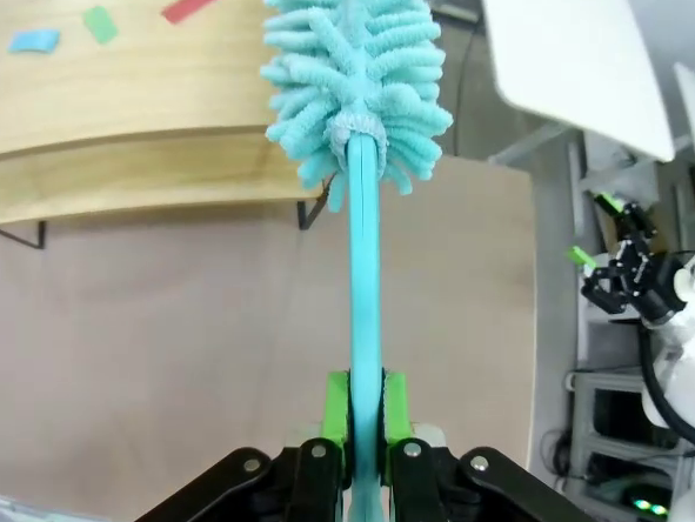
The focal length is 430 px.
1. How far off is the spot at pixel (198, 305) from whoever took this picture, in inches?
22.2 inches
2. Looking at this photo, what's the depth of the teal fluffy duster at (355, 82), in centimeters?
13.2 centimeters
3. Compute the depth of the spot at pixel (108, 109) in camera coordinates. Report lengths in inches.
9.6 inches
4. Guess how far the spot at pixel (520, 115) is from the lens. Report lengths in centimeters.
177.8 centimeters
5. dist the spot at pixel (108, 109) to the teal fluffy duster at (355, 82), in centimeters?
20.3 centimeters
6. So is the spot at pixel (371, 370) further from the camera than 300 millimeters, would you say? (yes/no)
no
